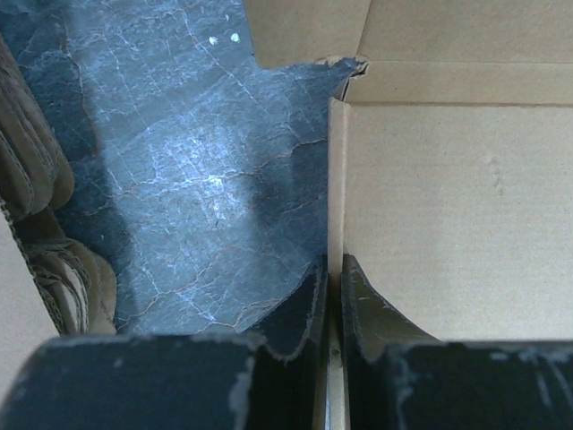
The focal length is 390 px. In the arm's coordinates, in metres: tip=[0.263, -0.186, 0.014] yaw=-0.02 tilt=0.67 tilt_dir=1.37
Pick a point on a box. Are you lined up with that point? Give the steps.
Box: pixel (522, 114)
Where the gripper would land if it went straight down: (334, 261)
Error right in the image ≈ 0.073 m
Error up in the image ≈ 0.055 m
Image right, in the arm's axes = (cos(yaw), sin(yaw)) = (cos(-0.02), sin(-0.02)) = (1.000, -0.020)
Image up, in the arm's axes = (-sin(yaw), cos(yaw)) = (0.020, 1.000)
Move = error right × image right + error up × image up = 0.073 × (1.000, -0.020) + 0.055 × (0.020, 1.000) = (0.074, 0.054) m
Goal = tip + move = (0.263, -0.186) + (0.074, 0.054) = (0.337, -0.132) m
Length of the move = √(0.074² + 0.054²) = 0.092 m
Lined up (within 0.02 m)? 0.092 ≥ 0.02, so no
